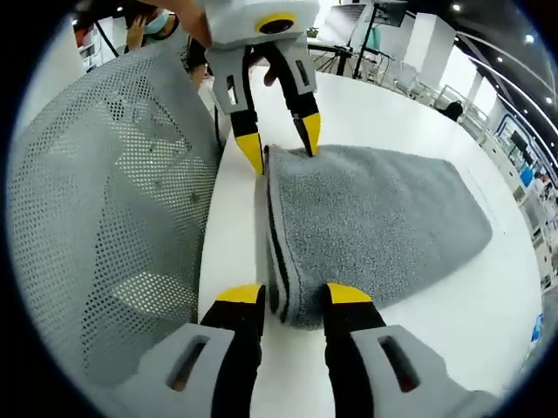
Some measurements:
distance from the point at (182, 294) to the towel at (375, 226): 18 cm
real distance the point at (429, 117) to the point at (288, 308): 79 cm
distance camera to the point at (429, 117): 50 cm
the point at (221, 209) / the point at (232, 225) distance: 2 cm
the towel at (375, 226) distance from viewpoint: 15 cm
distant one of the point at (232, 225), the point at (288, 308): The point at (232, 225)
the point at (221, 209) vs the point at (182, 294) nearer: The point at (182, 294)
